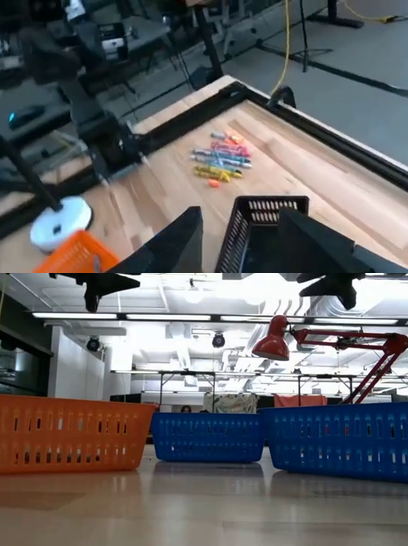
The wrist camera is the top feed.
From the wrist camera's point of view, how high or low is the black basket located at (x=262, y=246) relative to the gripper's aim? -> Down by 21.9 centimetres.
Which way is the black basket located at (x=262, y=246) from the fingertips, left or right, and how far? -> Right by 5.9 centimetres.
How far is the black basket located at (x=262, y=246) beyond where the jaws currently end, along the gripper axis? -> 29.0 centimetres.
